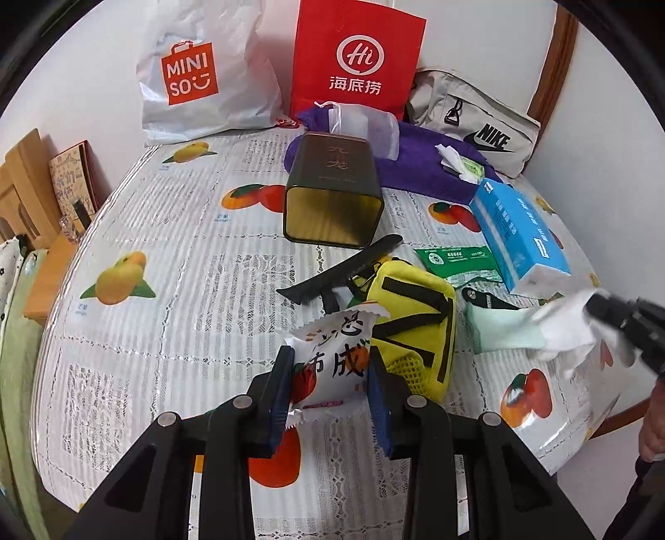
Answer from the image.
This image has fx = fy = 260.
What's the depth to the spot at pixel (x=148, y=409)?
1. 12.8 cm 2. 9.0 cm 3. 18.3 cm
1
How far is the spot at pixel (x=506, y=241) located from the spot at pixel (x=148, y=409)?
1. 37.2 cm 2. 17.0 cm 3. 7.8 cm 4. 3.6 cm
1
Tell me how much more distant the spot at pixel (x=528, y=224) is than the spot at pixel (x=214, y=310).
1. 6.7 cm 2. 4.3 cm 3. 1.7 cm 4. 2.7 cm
2
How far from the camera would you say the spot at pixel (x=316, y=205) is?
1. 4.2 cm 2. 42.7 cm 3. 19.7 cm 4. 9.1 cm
3
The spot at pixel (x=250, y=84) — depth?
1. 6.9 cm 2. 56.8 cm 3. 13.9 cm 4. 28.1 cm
4
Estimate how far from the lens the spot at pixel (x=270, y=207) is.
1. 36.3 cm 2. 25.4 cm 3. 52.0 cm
2
